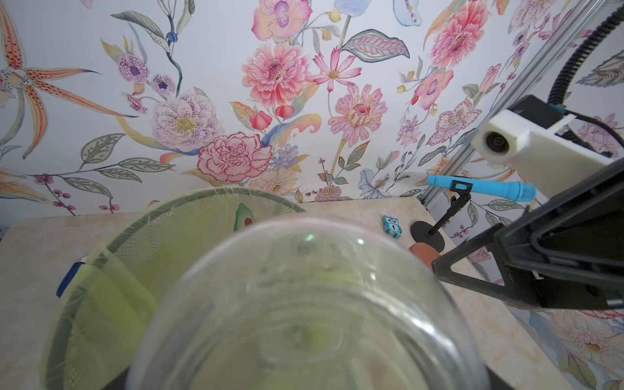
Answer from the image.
Is the separation between the small blue owl block at x=392, y=227 and the camera under 50 centimeters? (yes/no) -> No.
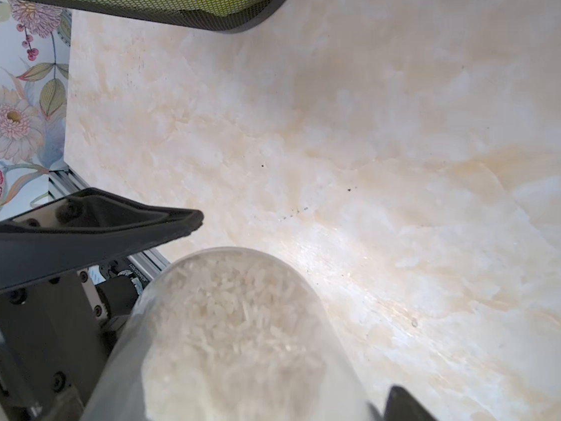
Is the separation between pixel x=407, y=211 and the camera under 20 centimeters? (yes/no) -> No.
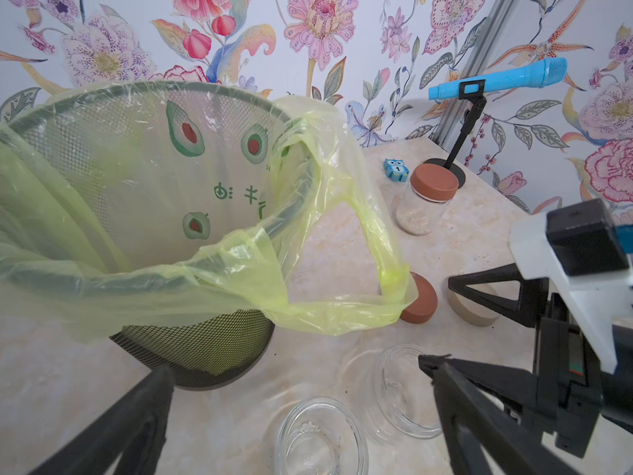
Is the separation between the bin at x=200, y=350 and the camera under 10 centimeters? (yes/no) -> No.
